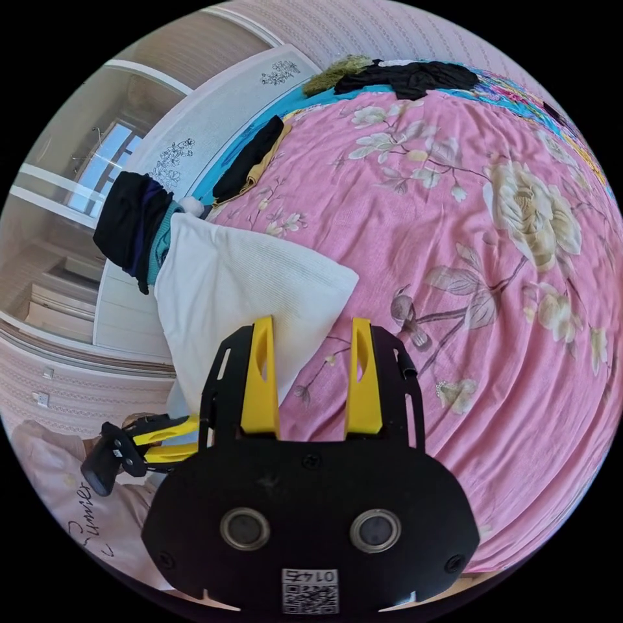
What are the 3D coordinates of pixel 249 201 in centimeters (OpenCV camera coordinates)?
(-20.1, -36.7, 48.5)

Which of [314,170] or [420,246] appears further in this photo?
[314,170]

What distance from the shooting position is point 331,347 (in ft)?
0.85

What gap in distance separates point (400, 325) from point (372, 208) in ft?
0.68

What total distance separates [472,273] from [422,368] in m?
0.14

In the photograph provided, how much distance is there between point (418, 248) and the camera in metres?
0.22

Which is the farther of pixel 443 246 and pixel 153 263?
pixel 153 263

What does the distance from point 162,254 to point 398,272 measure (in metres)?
0.86

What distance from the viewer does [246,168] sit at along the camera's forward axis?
0.50 m

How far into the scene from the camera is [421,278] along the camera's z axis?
20.8cm

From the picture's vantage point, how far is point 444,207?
21.2 centimetres

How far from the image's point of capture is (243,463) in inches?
1.66

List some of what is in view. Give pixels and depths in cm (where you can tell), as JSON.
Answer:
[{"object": "pink floral bed cover", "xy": [454, 215], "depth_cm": 20.2}, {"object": "pants", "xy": [240, 285]}, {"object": "black folded garment", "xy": [250, 159], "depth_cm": 49.7}]

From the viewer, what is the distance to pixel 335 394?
23.8 cm

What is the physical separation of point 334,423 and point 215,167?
1.70m

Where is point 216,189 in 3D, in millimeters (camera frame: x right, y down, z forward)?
(-419, -553, 605)

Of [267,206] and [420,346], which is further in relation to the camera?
[267,206]

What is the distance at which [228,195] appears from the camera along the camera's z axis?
58.0cm
